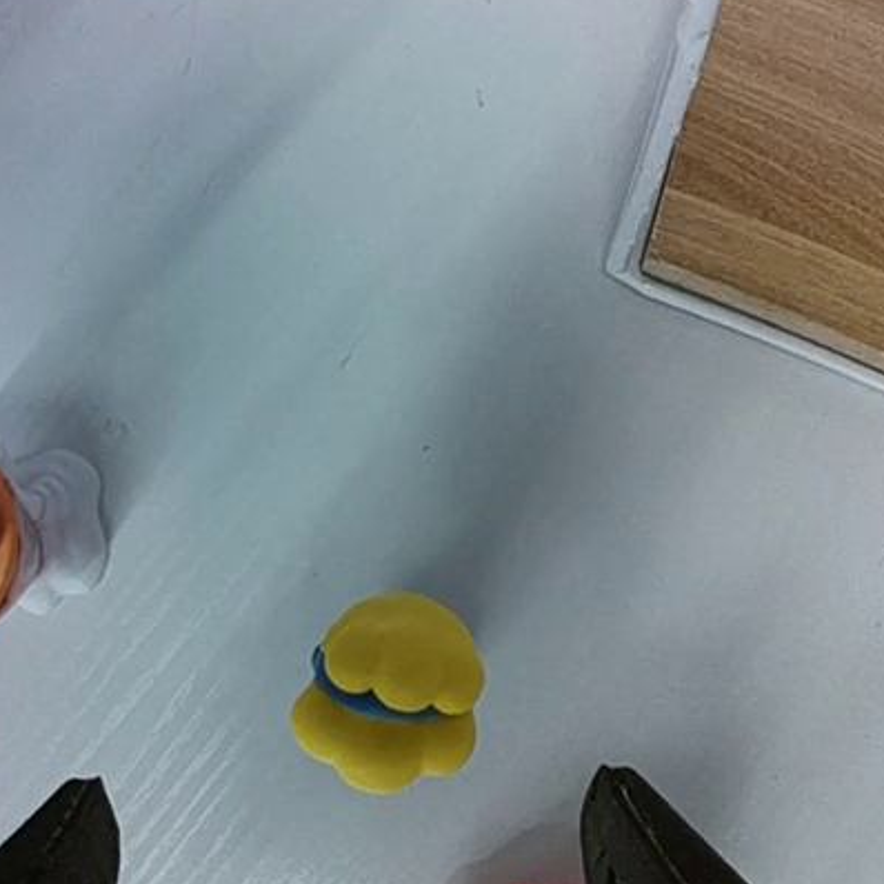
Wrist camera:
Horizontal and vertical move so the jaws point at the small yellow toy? Right by 0.6 centimeters; up by 0.4 centimeters
